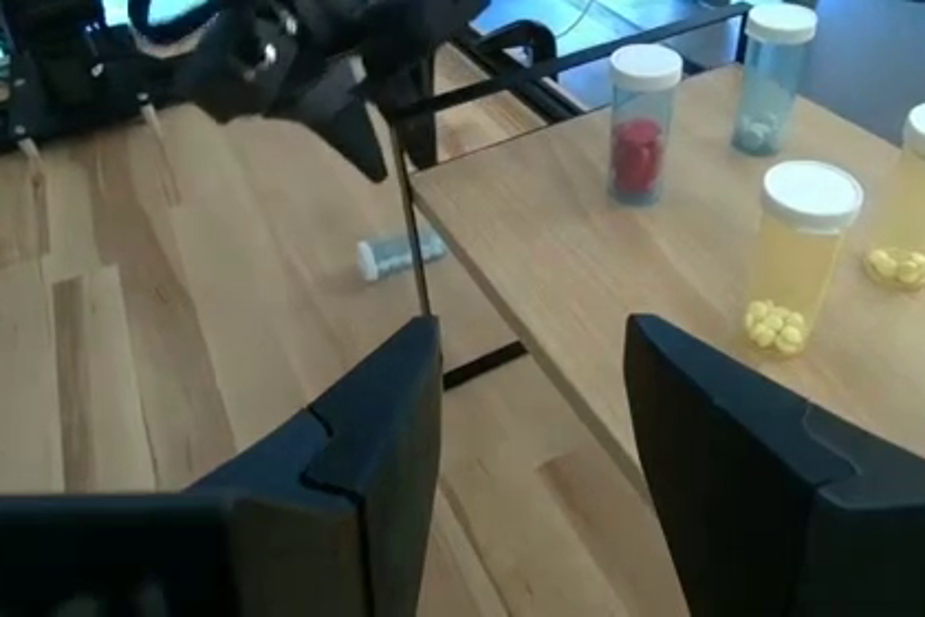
The distance from the camera to the white-capped blue bottle located at (782, 23) comes out to 283 mm.
From the lens, the cap located at (811, 195) is about 198 mm away.
The real-world width of the white-capped blue bottle located at (782, 23) is close to 23 mm.
A grasp on the cap located at (811, 195) requires a jaw opening of about 26 mm.
The actual length of the white-capped blue bottle located at (782, 23) is close to 65 mm.
